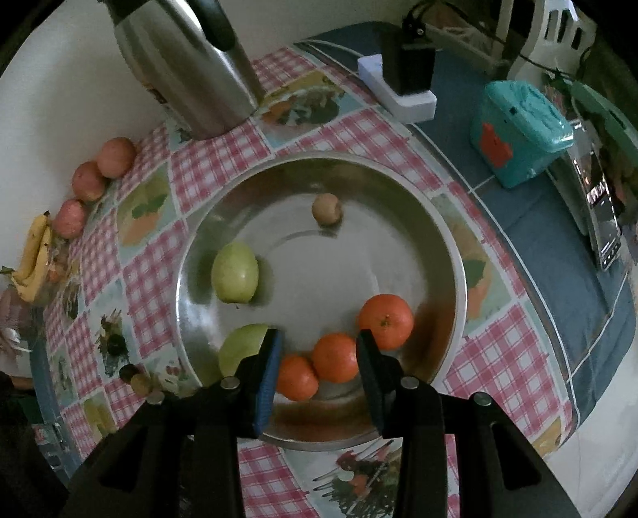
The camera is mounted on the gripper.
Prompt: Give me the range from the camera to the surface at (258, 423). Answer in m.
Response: Around 0.063 metres.

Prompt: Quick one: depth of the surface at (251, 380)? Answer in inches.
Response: Depth: 3.0 inches.

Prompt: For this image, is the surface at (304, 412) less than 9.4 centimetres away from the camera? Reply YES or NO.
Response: NO

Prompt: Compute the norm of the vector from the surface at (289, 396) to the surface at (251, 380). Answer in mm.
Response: ~95 millimetres

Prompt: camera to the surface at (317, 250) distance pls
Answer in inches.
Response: Depth: 8.3 inches.

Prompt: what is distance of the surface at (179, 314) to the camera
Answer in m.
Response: Roughly 0.188 metres.

